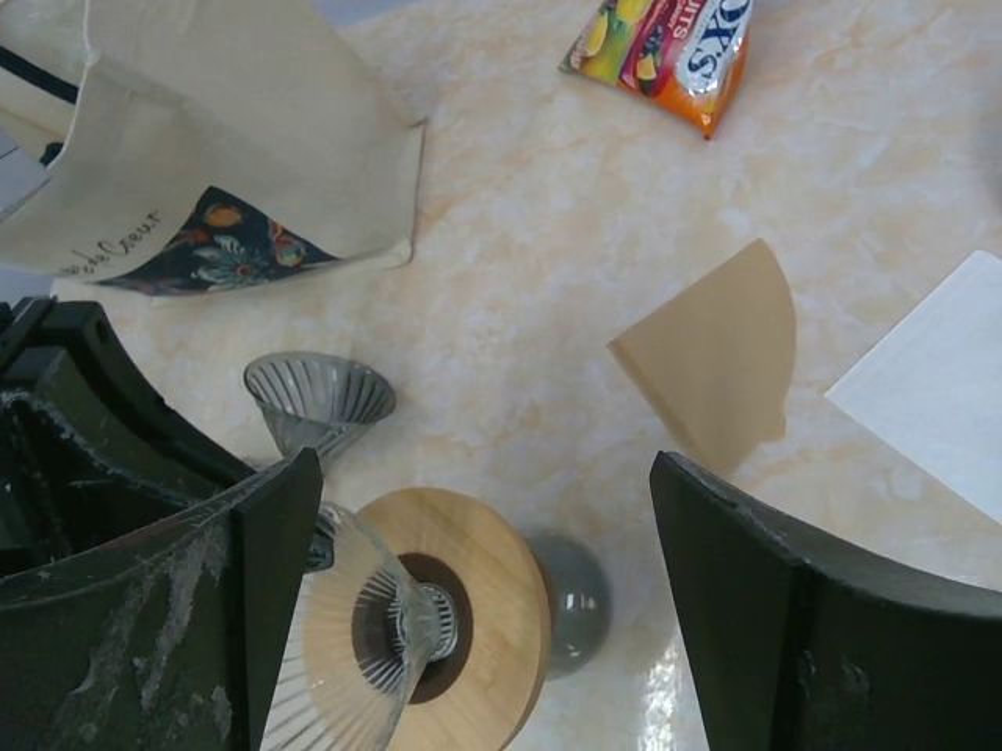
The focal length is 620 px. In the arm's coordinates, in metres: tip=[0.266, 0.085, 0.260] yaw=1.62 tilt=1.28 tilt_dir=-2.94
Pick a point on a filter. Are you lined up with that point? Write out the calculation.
Filter: pixel (713, 368)
Spot straight below the gripper: (674, 553)
Error right in the image ≈ 0.035 m
Error up in the image ≈ 0.109 m
Image right, in the arm's axes = (cos(yaw), sin(yaw)) = (cos(1.62), sin(1.62)) = (-0.049, 0.999)
Image up, in the arm's axes = (-sin(yaw), cos(yaw)) = (-0.999, -0.049)
Move = error right * image right + error up * image up = 0.035 * (-0.049, 0.999) + 0.109 * (-0.999, -0.049) = (-0.111, 0.030) m
Target = tip + move = (0.266, 0.085) + (-0.111, 0.030) = (0.155, 0.115) m
Length of the move = sqrt((-0.111)^2 + 0.030^2) = 0.115 m
Lined up (within 0.02 m)? 0.115 >= 0.02, so no
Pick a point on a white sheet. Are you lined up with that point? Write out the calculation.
White sheet: pixel (938, 391)
Spot straight below the gripper: (674, 553)
Error right in the image ≈ 0.149 m
Error up in the image ≈ 0.078 m
Image right, in the arm's axes = (cos(yaw), sin(yaw)) = (cos(1.62), sin(1.62)) = (-0.049, 0.999)
Image up, in the arm's axes = (-sin(yaw), cos(yaw)) = (-0.999, -0.049)
Move = error right * image right + error up * image up = 0.149 * (-0.049, 0.999) + 0.078 * (-0.999, -0.049) = (-0.085, 0.145) m
Target = tip + move = (0.266, 0.085) + (-0.085, 0.145) = (0.181, 0.230) m
Length of the move = sqrt((-0.085)^2 + 0.145^2) = 0.168 m
Lined up (within 0.02 m)? 0.168 >= 0.02, so no
